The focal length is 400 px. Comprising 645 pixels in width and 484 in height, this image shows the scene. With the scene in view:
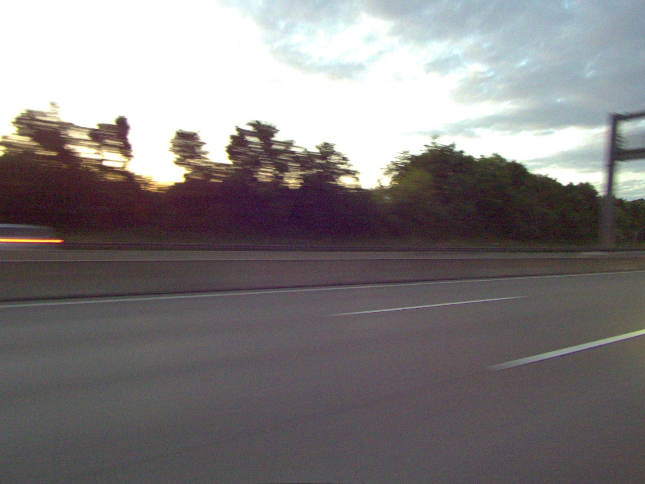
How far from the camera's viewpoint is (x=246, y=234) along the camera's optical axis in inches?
1501

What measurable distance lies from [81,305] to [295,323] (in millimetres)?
4668

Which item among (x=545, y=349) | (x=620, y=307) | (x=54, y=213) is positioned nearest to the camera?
(x=545, y=349)

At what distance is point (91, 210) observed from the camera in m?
31.4

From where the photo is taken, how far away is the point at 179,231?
34.8 meters

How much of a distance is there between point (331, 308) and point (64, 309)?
211 inches

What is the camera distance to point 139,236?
30.2 meters

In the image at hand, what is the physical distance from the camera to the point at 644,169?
26902 millimetres

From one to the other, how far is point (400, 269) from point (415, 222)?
42120 mm

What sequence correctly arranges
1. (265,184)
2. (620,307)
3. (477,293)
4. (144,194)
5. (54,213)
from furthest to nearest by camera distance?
(265,184), (144,194), (54,213), (477,293), (620,307)

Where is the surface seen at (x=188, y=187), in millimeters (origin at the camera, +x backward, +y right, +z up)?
(-34354, -11817, 4569)

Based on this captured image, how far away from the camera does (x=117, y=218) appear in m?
34.0

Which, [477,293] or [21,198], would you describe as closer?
[477,293]

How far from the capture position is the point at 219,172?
4434 cm

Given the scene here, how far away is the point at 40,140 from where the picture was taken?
30723 millimetres

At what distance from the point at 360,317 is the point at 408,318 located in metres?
0.92

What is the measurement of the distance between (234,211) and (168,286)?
28336 millimetres

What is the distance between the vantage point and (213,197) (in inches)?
1493

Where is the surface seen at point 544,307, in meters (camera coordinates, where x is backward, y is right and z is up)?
(-9.82, 5.32, -1.51)

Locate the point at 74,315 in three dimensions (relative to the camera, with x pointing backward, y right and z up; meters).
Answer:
(-7.01, -4.54, -1.29)

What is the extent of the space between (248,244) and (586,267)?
23.5 meters

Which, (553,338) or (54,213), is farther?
(54,213)
